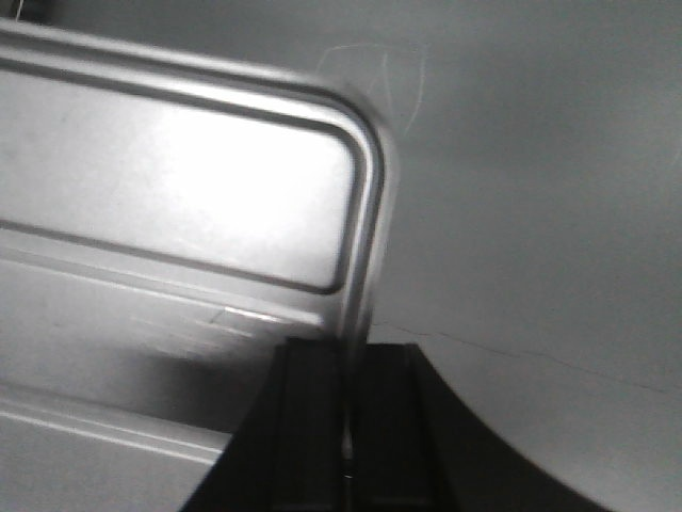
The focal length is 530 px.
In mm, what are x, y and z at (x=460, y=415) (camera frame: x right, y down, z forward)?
(20, 29, 86)

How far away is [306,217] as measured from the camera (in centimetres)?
10.0

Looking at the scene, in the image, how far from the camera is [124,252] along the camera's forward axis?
0.104 meters

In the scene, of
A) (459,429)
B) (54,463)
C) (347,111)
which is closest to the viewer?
(459,429)

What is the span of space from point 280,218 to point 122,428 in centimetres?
5.9

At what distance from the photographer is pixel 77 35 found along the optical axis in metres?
0.115

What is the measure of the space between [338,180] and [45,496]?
150 millimetres

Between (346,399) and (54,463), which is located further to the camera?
(54,463)

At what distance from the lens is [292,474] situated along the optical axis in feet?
0.244

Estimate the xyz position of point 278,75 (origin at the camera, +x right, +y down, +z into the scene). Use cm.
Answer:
(-1.3, -3.4, 11.0)

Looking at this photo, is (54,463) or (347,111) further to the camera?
(54,463)

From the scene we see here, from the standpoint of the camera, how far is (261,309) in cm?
10.4

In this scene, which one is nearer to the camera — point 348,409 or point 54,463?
point 348,409

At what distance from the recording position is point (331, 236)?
4.00 inches

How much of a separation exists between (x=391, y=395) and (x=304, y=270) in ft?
0.093

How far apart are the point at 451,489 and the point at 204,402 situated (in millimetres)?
61

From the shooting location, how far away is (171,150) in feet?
0.324

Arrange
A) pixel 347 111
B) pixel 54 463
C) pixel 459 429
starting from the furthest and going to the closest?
pixel 54 463, pixel 347 111, pixel 459 429

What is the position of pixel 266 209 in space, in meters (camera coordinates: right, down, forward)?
(-0.014, -0.005, 0.100)

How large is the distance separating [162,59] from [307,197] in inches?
1.84

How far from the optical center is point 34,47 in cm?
11.8

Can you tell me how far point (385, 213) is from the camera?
0.385 ft

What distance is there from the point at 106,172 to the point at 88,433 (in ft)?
0.203
